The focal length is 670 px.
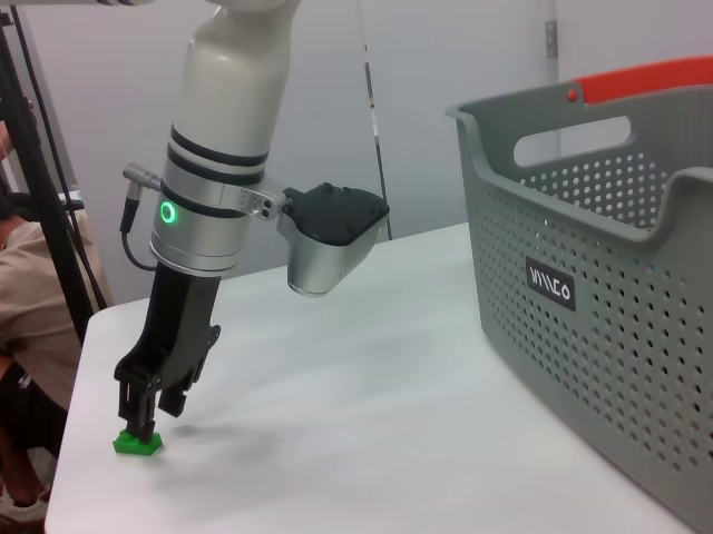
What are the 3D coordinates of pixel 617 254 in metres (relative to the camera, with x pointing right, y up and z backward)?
(0.129, 0.008, -0.343)

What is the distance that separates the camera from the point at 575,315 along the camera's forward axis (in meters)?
0.401

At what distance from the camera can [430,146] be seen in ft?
3.083

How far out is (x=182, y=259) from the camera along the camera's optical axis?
0.413m

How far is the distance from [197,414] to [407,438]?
0.585 feet

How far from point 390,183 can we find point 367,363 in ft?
1.405

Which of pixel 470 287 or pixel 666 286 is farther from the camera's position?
pixel 470 287

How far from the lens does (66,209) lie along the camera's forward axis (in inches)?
45.37

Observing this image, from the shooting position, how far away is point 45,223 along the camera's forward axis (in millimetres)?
1110

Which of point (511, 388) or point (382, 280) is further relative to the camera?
point (382, 280)

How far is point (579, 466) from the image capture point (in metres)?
0.419

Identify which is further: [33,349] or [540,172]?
[33,349]

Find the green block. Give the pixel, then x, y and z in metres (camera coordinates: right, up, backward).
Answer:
(136, 445), at (-0.165, -0.128, -0.496)

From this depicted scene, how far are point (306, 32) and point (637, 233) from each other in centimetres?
64.9

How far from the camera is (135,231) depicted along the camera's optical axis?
3.041ft

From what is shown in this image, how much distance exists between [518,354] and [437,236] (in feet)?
1.211

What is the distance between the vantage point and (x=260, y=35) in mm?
365

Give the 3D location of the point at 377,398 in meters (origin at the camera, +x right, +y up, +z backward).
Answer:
(0.011, -0.100, -0.523)
